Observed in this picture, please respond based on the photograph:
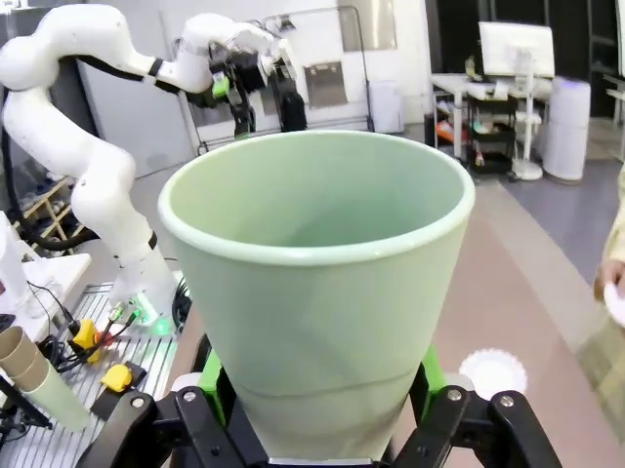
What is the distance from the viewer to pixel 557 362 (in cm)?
39.1

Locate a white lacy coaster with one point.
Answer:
(493, 372)

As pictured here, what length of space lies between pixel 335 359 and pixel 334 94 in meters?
4.071

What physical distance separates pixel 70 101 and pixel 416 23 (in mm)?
4795

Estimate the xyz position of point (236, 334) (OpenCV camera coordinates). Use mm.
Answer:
(-18, 20, 77)

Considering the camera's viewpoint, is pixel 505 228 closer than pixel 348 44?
Yes

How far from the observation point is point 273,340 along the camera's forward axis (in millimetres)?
73

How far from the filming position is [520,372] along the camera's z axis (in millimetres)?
395

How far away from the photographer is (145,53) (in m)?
3.301

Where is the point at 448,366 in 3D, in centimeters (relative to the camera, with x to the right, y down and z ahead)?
(17.8, 16.0, 42.9)

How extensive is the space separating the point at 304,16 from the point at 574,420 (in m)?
3.969

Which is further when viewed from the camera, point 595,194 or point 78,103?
point 78,103

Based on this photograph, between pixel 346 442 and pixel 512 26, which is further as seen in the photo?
pixel 512 26

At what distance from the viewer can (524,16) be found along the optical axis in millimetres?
3076

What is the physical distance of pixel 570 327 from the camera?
1363 mm

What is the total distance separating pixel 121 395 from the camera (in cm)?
60.5

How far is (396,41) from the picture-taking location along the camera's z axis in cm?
338.4

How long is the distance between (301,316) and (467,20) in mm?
4440
